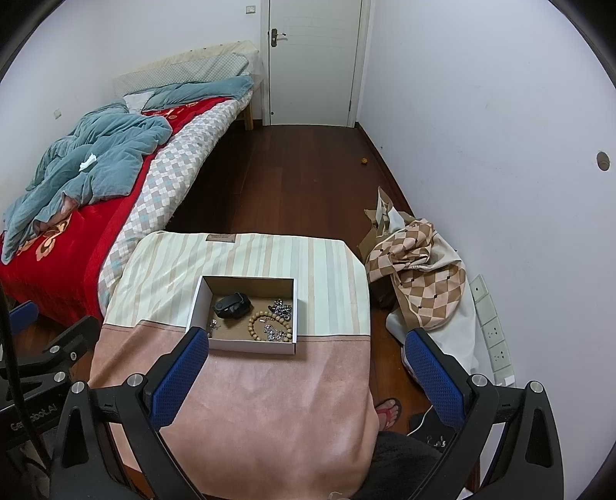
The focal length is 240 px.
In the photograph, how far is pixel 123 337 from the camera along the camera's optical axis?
1.221 ft

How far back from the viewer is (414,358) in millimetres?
95

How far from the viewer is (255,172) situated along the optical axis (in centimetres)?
153.1

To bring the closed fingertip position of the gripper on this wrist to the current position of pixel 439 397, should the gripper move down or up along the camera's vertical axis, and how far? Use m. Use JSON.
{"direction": "down", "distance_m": 0.017}

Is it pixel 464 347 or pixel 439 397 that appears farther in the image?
pixel 464 347

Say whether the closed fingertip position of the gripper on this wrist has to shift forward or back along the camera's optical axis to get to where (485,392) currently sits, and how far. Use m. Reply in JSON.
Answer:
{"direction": "back", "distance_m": 0.074}

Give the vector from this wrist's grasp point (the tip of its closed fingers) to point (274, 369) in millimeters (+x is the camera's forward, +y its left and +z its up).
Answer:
(248, 56, -150)

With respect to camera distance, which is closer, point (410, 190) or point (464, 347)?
point (464, 347)

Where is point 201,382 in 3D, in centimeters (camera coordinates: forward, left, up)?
(34.9, 18.5, -21.4)

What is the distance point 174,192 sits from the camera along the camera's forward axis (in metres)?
0.684

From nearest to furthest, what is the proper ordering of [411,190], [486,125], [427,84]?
[486,125] → [427,84] → [411,190]

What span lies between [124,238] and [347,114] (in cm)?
225.8

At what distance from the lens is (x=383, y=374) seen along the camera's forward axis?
767 millimetres

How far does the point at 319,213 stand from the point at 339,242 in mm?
774

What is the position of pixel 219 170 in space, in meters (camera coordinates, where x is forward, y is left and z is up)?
(1.537, 0.626, 0.654)

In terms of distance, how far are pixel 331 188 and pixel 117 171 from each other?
1191mm

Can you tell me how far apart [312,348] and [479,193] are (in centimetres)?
77.5

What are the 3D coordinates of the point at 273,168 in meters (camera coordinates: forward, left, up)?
(1.562, 0.227, 0.647)

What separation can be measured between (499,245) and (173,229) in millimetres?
1495

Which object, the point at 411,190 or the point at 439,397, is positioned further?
the point at 411,190

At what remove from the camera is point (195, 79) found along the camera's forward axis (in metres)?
1.467

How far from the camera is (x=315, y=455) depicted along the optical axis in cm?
28.5

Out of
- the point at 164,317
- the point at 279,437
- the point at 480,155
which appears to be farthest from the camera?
the point at 480,155

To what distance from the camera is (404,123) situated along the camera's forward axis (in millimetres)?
1170

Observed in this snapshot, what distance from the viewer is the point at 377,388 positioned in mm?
735

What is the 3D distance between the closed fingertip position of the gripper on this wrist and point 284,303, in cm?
32.9

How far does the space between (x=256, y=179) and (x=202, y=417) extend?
142.2 cm
